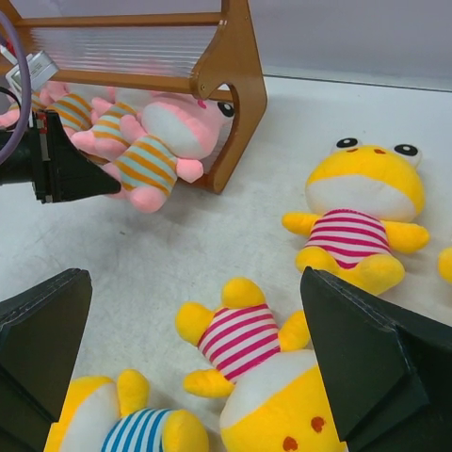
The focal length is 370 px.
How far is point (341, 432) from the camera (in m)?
0.112
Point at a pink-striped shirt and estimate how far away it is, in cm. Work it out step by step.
Position in the image: (240, 338)
Endpoints: (208, 358), (272, 315)
Span in pixels = √((272 − 208)² + (358 − 315)²) = 77 px
Physical span ≈ 7.7 cm
Distance from the camera = focal length × physical span ÷ span in pixels = 370 × 7.7 ÷ 77 = 37.0 cm
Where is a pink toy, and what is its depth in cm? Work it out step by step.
Position in the image: (177, 132)
Endpoints: (120, 124), (202, 167)
Span in pixels = √((202 − 120)² + (167 − 124)²) = 93 px
Physical span ≈ 12.3 cm
Distance from the camera = focal length × physical span ÷ span in pixels = 370 × 12.3 ÷ 93 = 48.9 cm
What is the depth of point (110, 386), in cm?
37.0
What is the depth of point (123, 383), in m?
0.358
